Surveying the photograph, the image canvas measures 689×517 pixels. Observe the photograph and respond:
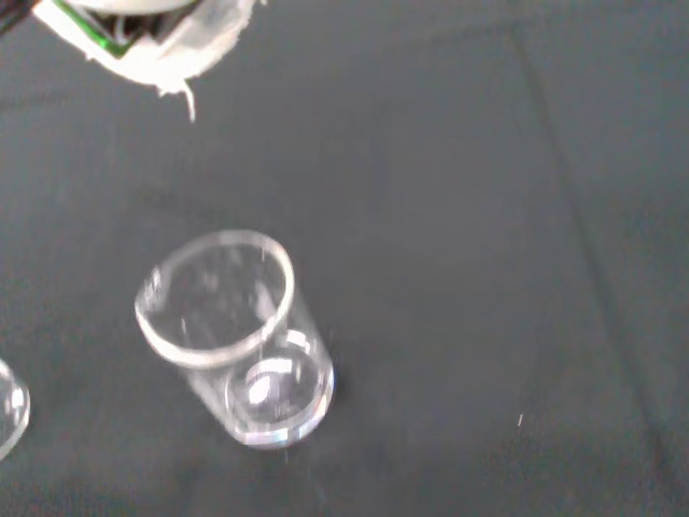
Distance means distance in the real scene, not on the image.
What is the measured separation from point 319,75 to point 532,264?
0.816 feet

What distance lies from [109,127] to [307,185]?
193 millimetres

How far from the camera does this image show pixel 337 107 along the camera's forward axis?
500 mm

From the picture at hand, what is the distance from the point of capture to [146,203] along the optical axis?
0.47 metres

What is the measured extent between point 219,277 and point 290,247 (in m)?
0.11

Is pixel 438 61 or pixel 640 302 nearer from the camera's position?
pixel 640 302

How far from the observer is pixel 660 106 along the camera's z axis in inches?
17.33

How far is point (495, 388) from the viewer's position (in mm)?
335

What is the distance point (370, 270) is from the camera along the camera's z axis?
0.40 m

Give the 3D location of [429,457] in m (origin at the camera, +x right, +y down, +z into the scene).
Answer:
(0.039, 0.095, 0.318)

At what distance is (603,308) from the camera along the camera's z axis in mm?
352

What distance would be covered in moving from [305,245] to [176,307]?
13.0 centimetres

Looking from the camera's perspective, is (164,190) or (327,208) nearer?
(327,208)

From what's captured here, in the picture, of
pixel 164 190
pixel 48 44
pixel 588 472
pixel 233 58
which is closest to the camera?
pixel 588 472

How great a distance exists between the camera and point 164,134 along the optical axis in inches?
20.37

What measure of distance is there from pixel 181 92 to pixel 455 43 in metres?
0.23

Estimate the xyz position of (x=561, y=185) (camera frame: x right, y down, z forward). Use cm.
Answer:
(13.3, -4.6, 41.1)

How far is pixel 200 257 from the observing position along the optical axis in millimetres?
302

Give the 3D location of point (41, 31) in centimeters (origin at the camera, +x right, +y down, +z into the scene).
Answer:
(-30.3, -22.6, 65.7)

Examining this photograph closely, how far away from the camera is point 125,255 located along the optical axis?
44.3 centimetres

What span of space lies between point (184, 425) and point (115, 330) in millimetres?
87

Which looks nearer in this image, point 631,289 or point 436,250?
point 631,289

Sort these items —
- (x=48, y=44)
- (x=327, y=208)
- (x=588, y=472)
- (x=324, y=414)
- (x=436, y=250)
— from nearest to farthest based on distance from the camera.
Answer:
1. (x=588, y=472)
2. (x=324, y=414)
3. (x=436, y=250)
4. (x=327, y=208)
5. (x=48, y=44)
